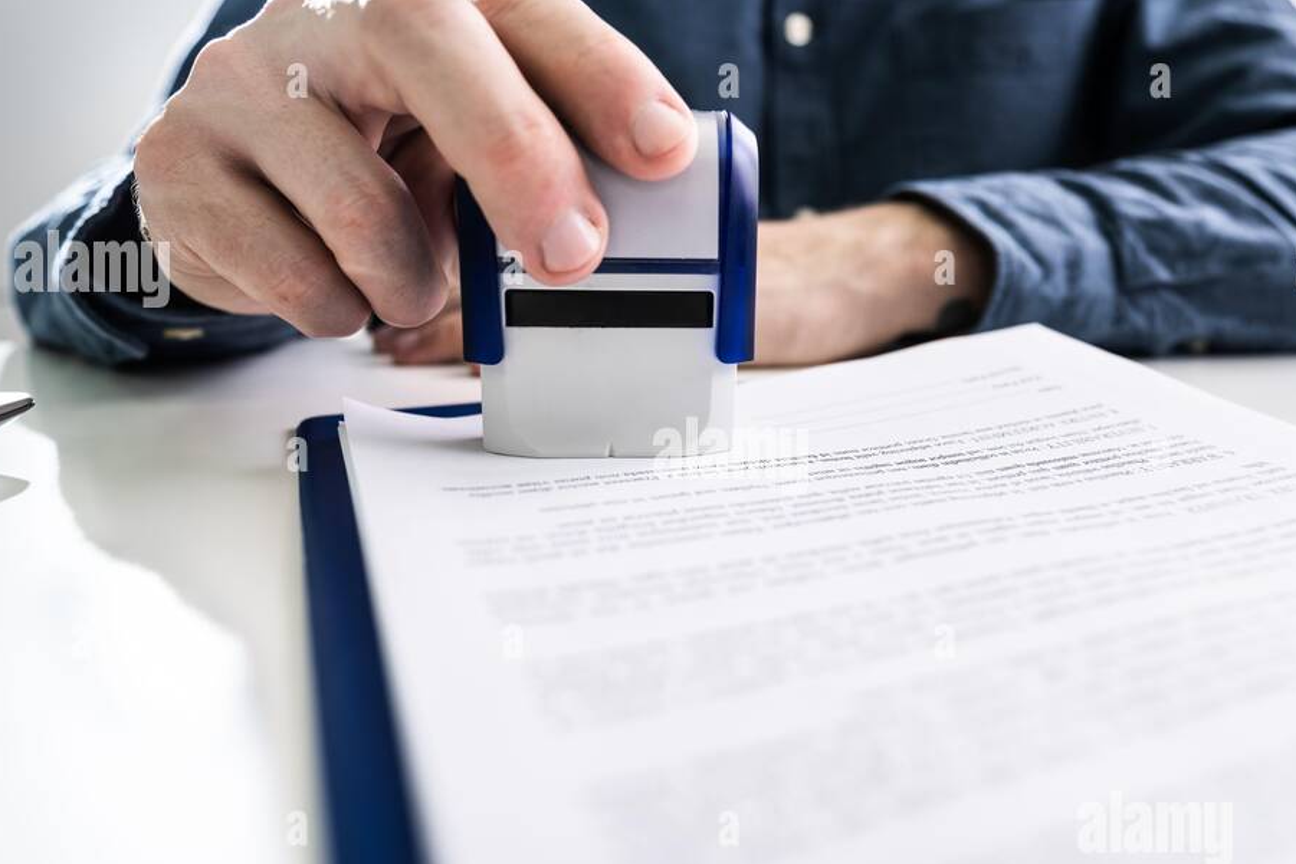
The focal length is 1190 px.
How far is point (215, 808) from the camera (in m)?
0.156
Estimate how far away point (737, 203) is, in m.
0.248
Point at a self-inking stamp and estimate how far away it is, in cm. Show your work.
Location: (623, 315)
Edge pixels: (488, 450), (754, 140)
Span in pixels = √((754 − 488)² + (450 − 140)²) = 408 px
Real span ≈ 8.7 cm
Distance = focal length × real span / span in pixels = 1190 × 8.7 / 408 = 25.4 cm
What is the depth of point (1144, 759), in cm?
15.0
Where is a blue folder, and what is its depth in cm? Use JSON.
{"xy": [370, 792], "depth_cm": 14.5}
